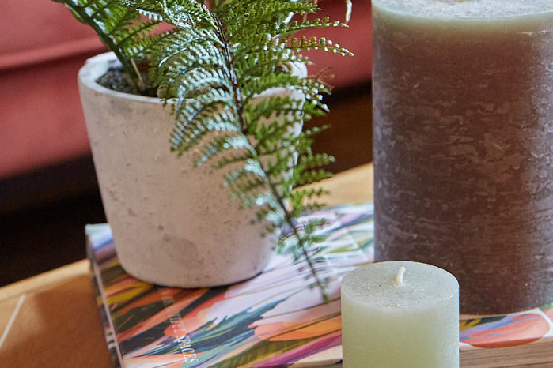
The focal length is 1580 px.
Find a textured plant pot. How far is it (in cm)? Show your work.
Location: (164, 194)
Opposite edges: (81, 69), (229, 282)
Span in pixels = √((229 − 81)² + (282 − 69)²) = 259 px
Physical span ≈ 14.9 cm
Depth = focal length × physical span / span in pixels = 1580 × 14.9 / 259 = 90.9 cm
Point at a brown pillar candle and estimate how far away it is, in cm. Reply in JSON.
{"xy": [476, 133], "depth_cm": 86.5}
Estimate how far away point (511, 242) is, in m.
0.875
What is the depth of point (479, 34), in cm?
86.1
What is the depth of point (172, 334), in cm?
87.7
